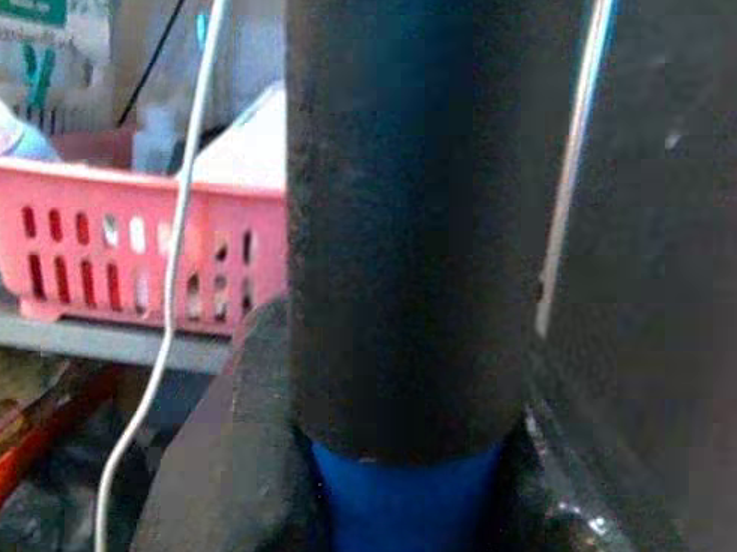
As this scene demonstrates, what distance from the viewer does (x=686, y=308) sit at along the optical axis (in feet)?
0.53

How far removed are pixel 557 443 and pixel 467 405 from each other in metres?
0.01

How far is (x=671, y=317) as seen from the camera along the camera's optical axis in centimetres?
16.2

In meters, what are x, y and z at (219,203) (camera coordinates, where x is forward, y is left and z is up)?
(0.395, 0.099, 0.049)

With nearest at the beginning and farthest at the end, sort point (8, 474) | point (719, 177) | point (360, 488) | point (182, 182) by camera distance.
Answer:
point (360, 488), point (719, 177), point (182, 182), point (8, 474)

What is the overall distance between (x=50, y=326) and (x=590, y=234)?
0.41m

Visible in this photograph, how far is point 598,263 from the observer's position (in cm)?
17.3

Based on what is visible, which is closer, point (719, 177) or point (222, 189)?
point (719, 177)

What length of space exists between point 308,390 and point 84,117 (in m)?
0.70

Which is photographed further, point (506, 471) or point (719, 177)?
point (719, 177)

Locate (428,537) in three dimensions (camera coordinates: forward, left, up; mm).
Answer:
(61, -6, -26)

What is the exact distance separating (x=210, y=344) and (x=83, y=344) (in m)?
0.10

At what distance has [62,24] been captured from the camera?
62.9 cm

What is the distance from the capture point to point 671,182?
15.6 centimetres

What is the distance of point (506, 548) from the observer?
0.06m

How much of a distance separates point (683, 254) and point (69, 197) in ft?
1.23

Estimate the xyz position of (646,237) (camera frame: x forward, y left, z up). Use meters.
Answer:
(0.160, -0.071, 0.010)

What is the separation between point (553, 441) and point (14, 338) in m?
0.48

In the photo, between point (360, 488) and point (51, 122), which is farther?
point (51, 122)

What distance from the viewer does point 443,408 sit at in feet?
0.18

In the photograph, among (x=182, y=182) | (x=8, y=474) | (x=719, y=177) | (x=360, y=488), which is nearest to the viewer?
(x=360, y=488)

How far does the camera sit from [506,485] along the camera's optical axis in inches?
2.46

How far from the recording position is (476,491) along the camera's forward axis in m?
0.06
